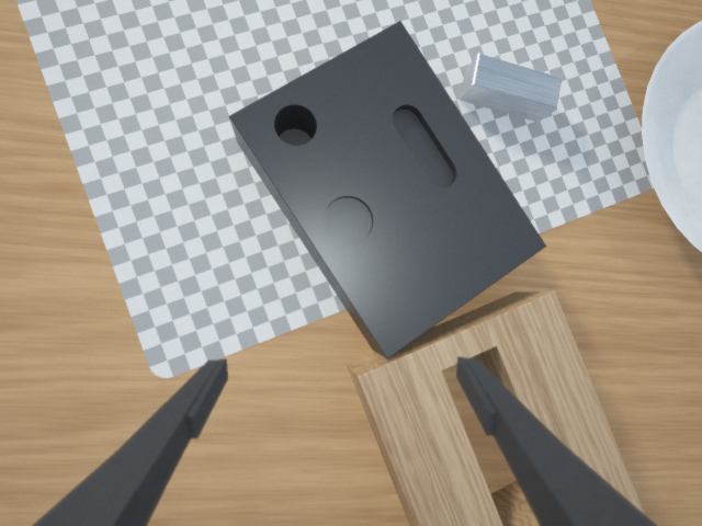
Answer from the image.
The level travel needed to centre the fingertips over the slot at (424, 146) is 127 millimeters.
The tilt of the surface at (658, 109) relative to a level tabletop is 28°.
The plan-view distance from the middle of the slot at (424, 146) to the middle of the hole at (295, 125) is 76 millimeters.
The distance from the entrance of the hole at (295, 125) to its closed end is 36 millimeters.
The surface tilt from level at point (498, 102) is 90°.
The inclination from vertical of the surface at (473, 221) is 90°.
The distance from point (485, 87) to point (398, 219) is 115 millimeters.
